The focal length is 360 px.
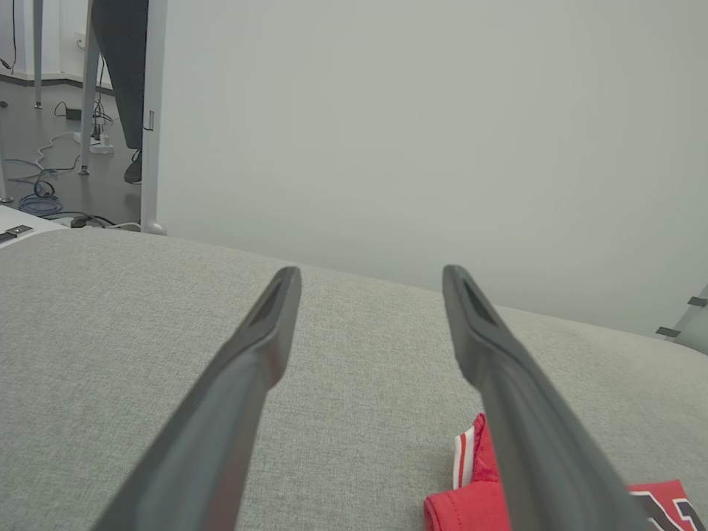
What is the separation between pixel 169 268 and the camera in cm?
39.5

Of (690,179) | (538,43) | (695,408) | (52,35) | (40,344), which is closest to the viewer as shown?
(40,344)

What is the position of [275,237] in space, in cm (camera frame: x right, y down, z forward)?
(-15.6, -5.7, 72.3)

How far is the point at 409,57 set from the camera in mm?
562

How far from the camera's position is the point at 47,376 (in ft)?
0.820

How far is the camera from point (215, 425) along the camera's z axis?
0.209 ft

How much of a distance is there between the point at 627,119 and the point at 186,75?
75.9 centimetres

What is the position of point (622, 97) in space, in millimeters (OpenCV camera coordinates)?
(456, -286, 584)

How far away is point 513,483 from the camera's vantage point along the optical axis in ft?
0.202

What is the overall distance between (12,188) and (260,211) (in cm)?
109.4

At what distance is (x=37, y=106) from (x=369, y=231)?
2.484 meters

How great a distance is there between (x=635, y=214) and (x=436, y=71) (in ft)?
1.588

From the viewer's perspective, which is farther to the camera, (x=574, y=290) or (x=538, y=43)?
(x=574, y=290)

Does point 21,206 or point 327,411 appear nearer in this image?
point 327,411

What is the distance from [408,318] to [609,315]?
64.3 centimetres

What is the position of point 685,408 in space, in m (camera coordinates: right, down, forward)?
(0.390, 0.170, 0.409)

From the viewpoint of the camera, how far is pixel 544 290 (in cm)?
77.1

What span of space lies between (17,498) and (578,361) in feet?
1.707

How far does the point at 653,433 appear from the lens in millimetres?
353

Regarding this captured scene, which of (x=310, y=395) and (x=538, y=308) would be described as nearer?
(x=310, y=395)

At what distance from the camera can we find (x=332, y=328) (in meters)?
0.369

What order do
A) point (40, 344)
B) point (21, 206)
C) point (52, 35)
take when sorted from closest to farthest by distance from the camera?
point (40, 344)
point (21, 206)
point (52, 35)

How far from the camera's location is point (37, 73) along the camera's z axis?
1952mm
